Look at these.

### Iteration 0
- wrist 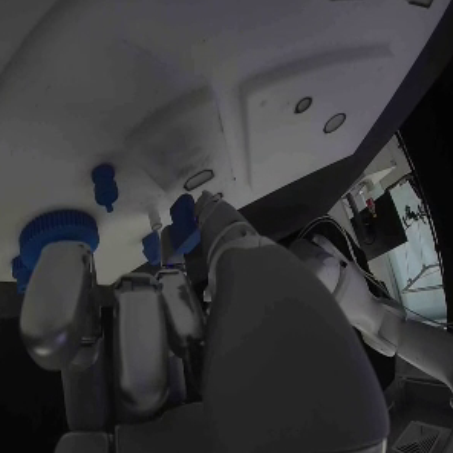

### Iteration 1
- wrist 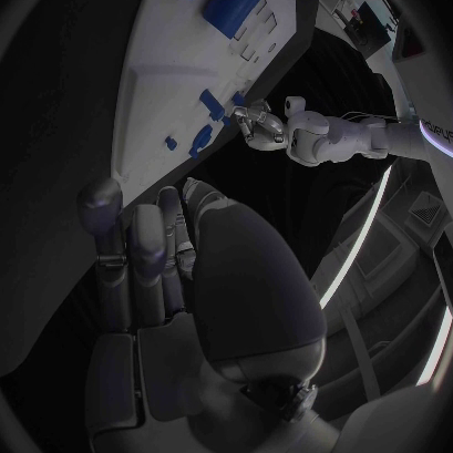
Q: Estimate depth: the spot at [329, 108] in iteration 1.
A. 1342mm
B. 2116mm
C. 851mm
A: C. 851mm
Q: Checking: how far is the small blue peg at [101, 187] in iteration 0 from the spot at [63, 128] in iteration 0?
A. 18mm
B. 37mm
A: B. 37mm
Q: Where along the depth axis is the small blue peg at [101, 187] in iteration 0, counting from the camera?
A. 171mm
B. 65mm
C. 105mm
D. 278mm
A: C. 105mm
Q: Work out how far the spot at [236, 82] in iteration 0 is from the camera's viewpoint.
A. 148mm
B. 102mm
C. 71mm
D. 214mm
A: B. 102mm
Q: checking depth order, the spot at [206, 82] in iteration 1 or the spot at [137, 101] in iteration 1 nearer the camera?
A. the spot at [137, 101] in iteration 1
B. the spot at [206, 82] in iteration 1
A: A. the spot at [137, 101] in iteration 1
